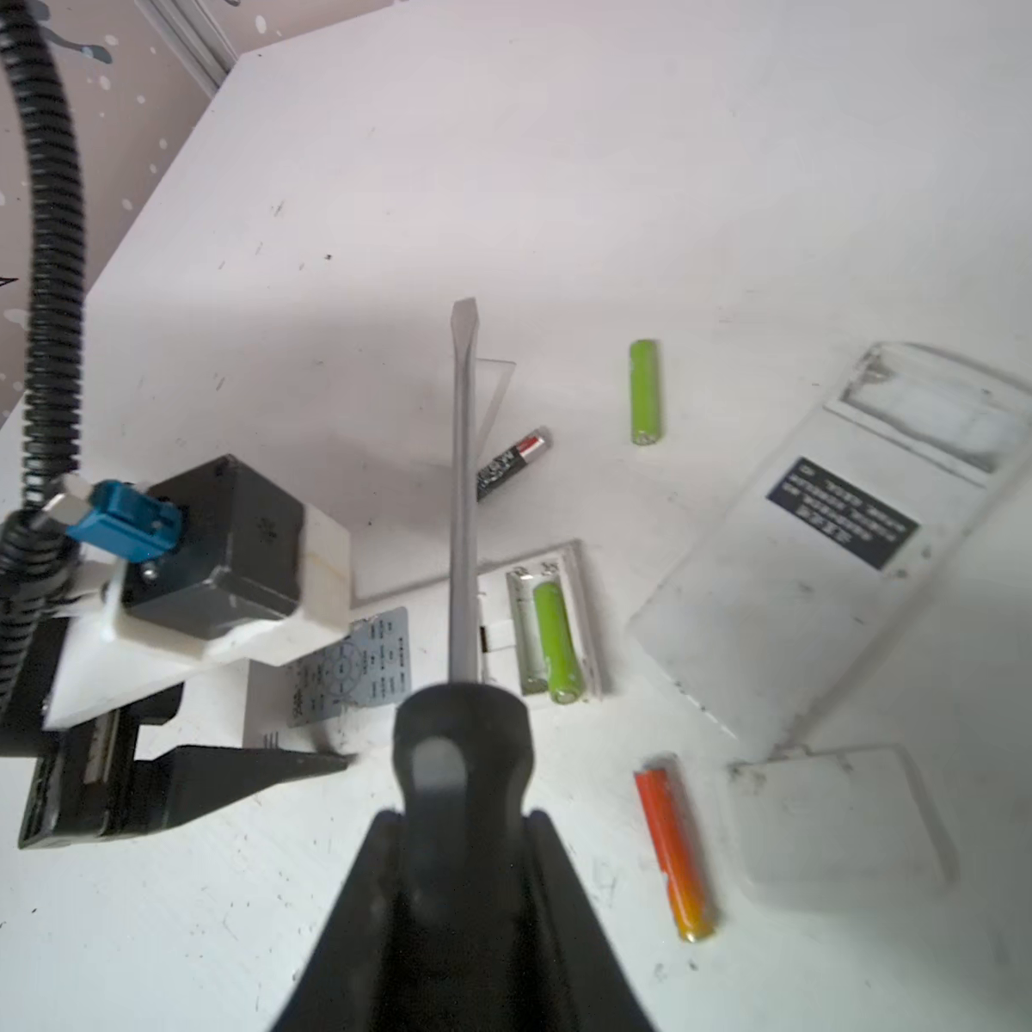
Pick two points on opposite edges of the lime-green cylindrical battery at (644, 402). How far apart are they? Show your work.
Actual size ≈ 4.4 cm
Edges: (643, 340), (646, 444)
Size in the image = √((646 - 643)² + (444 - 340)²) = 104 px
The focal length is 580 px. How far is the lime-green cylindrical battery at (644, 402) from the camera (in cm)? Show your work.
Distance = focal length × actual size / size in the image = 580 × 4.4 / 104 = 24.5 cm
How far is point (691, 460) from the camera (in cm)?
22.3
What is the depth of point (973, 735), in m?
0.157
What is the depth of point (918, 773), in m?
0.159
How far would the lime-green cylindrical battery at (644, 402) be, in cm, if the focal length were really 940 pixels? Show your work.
Distance = focal length × actual size / size in the image = 940 × 4.4 / 104 = 39.8 cm
